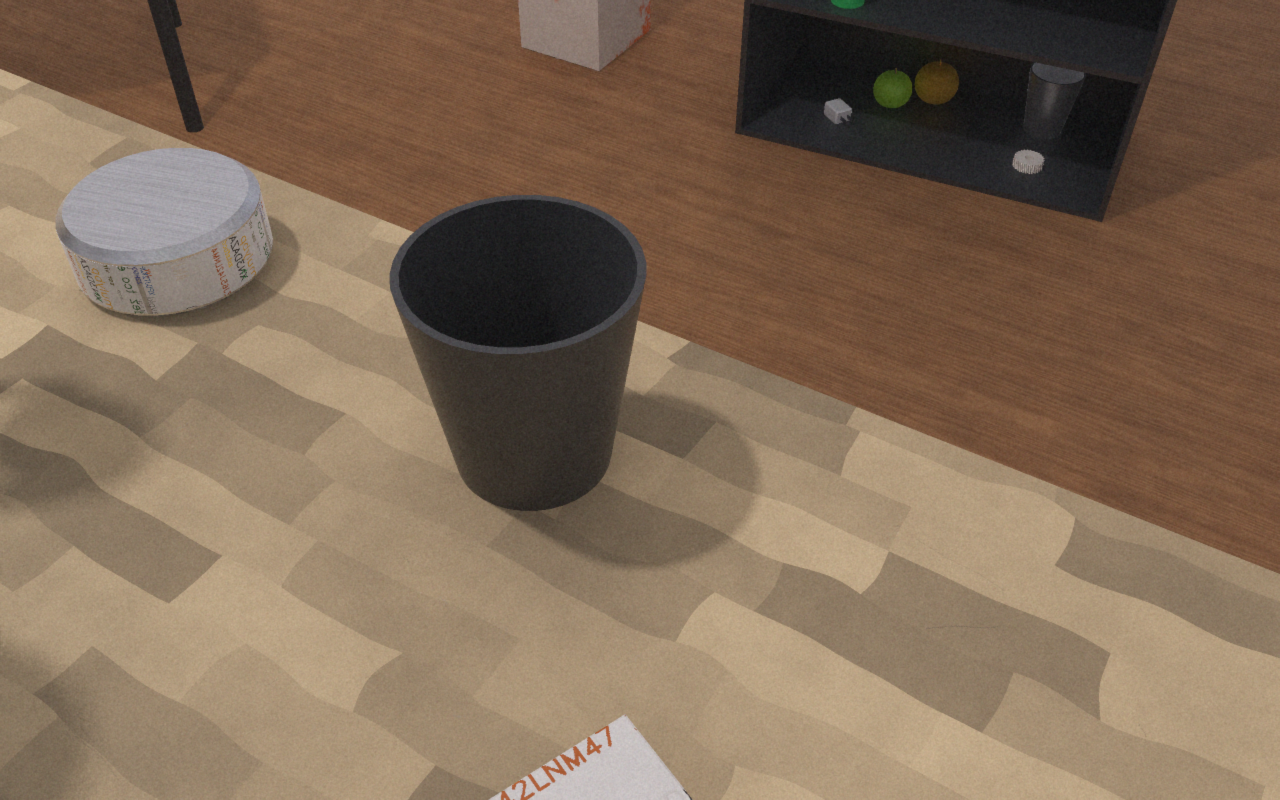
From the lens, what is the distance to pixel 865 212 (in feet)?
5.822

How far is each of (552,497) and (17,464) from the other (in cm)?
20.4

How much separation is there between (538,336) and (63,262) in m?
0.239

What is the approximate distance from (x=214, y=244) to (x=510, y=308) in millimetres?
141

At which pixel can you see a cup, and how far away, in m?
(523,296), 0.441 m

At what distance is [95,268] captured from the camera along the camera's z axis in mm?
488

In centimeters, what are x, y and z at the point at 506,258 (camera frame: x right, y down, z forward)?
(-4.8, -5.1, 43.0)

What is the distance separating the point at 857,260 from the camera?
1691 millimetres

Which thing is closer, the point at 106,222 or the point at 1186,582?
the point at 1186,582

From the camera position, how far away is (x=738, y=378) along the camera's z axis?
0.481 metres

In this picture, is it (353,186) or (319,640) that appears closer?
(319,640)

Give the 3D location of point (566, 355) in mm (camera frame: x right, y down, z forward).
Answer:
(-23, -14, 366)

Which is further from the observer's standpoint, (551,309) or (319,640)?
(551,309)

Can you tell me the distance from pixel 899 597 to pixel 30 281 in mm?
396

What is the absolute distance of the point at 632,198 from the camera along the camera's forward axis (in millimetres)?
1797

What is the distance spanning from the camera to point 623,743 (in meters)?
0.341

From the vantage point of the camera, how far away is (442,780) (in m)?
0.355

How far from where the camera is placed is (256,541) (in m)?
0.420
